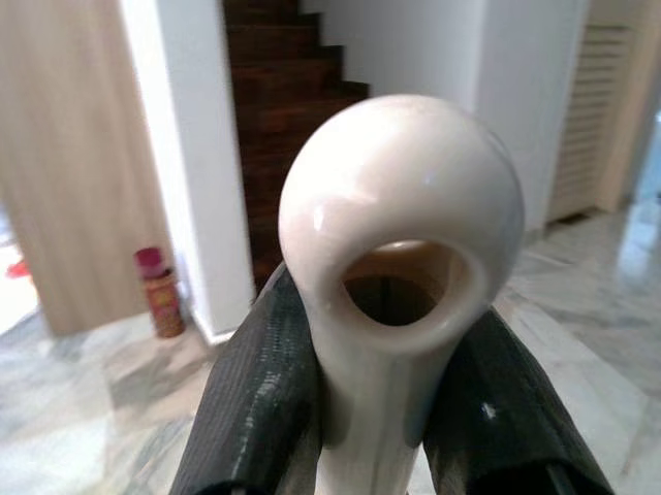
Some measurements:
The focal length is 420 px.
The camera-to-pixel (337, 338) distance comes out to 0.06 meters.
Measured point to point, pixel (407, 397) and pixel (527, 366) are 0.02 meters apart.
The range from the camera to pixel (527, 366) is 0.07 meters.
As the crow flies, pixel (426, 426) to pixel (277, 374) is 0.03 meters.
